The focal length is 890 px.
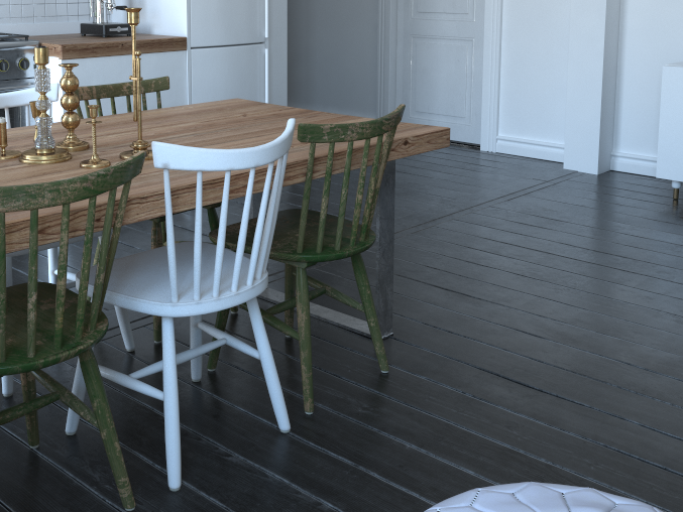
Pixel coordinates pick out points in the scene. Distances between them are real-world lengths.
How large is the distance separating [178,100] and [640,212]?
249 cm

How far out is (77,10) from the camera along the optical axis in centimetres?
486

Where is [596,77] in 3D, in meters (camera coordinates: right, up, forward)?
(1.54, 1.08, 5.38)

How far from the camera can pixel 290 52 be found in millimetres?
7226

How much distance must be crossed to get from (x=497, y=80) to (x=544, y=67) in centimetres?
34

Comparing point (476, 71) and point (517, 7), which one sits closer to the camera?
point (517, 7)

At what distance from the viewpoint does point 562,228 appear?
173 inches

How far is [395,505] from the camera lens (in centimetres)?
218

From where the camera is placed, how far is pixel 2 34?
13.9 ft

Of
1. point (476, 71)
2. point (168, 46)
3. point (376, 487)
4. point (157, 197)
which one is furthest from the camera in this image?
point (476, 71)

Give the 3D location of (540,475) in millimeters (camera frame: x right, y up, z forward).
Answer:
(478, -521, 2325)

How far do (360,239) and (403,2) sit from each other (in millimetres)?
4262

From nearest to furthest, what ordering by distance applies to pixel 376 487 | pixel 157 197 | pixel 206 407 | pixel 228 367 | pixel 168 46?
pixel 157 197 → pixel 376 487 → pixel 206 407 → pixel 228 367 → pixel 168 46

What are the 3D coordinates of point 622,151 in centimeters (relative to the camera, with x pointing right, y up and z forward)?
(174, 65, 561)

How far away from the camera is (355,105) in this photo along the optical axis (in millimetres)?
6900

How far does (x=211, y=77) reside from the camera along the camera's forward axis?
481 centimetres

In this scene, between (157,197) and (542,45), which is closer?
(157,197)

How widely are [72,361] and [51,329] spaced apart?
94cm

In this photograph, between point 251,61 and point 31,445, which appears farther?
point 251,61

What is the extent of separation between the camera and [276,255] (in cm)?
251

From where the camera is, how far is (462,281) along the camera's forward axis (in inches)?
144

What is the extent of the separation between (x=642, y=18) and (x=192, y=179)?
405 centimetres

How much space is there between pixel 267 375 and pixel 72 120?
89cm
